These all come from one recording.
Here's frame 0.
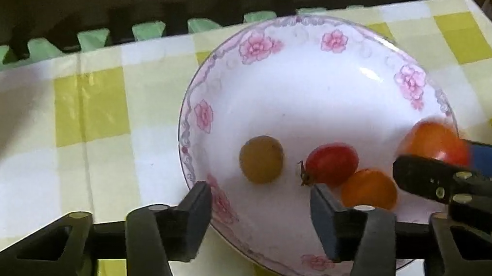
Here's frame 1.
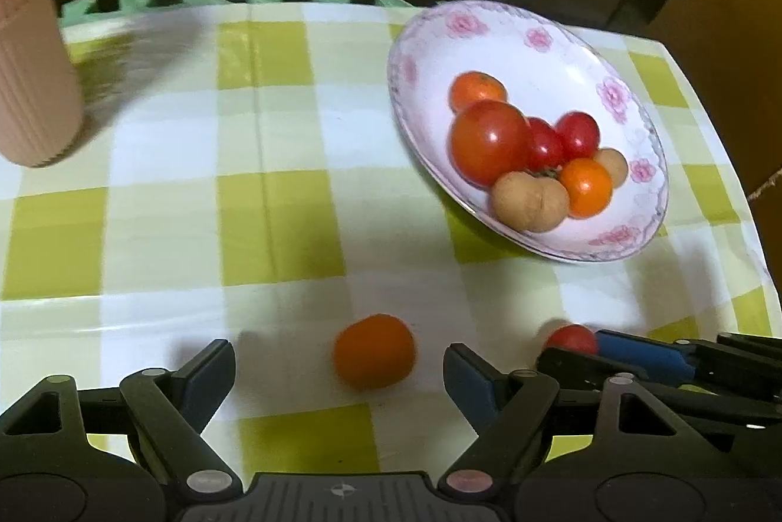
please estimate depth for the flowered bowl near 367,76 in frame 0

approximately 10.4 in

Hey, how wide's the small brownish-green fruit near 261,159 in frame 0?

approximately 1.1 in

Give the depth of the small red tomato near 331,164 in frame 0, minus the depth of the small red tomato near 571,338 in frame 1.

1.5 in

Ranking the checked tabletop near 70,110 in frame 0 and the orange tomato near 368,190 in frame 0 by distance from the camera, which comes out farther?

the checked tabletop

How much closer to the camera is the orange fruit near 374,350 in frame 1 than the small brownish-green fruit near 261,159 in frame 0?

2.3 in

